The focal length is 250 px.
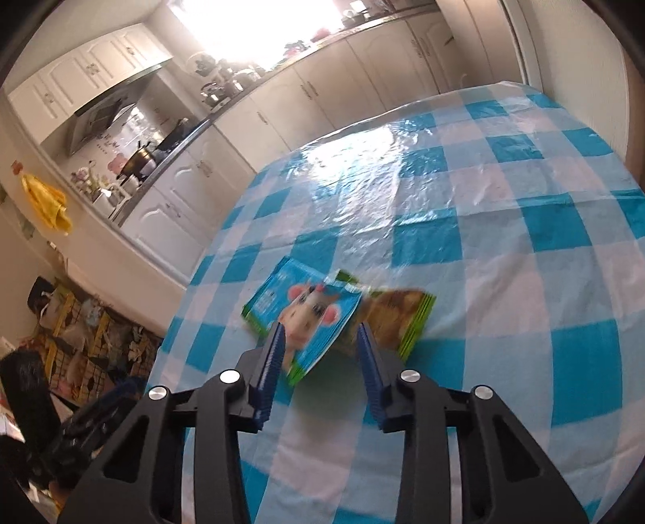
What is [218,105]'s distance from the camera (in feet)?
5.472

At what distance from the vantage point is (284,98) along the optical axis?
56.66 inches

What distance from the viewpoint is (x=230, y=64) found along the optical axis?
146.5cm

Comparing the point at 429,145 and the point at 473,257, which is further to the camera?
the point at 429,145

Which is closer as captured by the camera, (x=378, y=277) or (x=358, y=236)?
(x=378, y=277)

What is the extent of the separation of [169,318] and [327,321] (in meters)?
1.146

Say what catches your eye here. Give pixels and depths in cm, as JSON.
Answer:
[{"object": "checked tabletop", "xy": [504, 282], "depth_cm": 13.3}, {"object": "green snack packet", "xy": [403, 315], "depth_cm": 14.4}, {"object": "blue cow packet", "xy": [306, 319], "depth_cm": 17.2}]

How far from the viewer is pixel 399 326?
0.141 meters

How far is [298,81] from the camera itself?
1316 mm

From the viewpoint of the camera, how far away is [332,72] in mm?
1238

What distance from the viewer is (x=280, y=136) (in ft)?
5.602

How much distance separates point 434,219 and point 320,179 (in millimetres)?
196

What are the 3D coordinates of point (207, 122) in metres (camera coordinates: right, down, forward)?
(-0.934, -1.155, 1.576)

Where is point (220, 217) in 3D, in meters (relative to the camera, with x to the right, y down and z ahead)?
(-0.750, -0.364, 1.655)

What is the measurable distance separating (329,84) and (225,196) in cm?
110.4

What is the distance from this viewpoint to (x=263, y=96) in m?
1.435

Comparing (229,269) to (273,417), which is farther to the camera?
(229,269)

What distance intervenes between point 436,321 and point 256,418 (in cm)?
12.5
